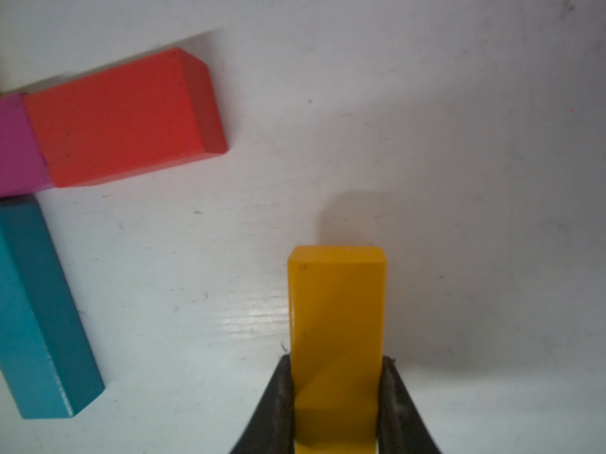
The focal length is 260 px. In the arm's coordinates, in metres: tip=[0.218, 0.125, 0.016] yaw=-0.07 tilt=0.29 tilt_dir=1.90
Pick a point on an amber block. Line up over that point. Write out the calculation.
Amber block: at (337, 314)
Spot straight below the gripper: (345, 373)
Gap right in the picture ≈ -0.002 m
Gap up in the picture ≈ 0.029 m
Picture right, in the arm's axes = (cos(yaw), sin(yaw)) = (cos(-0.07), sin(-0.07)) = (0.998, -0.070)
Picture up, in the arm's axes = (-sin(yaw), cos(yaw)) = (0.070, 0.998)
Move = gap right × picture right + gap up × picture up = -0.002 × (0.998, -0.070) + 0.029 × (0.070, 0.998) = (0.000, 0.029) m
Goal = tip + move = (0.218, 0.125) + (0.000, 0.029) = (0.218, 0.154) m
Distance to move = √(0.000² + 0.029²) = 0.029 m
Lined up to begin with (within 0.02 m)? 0.029 ≥ 0.02, so no
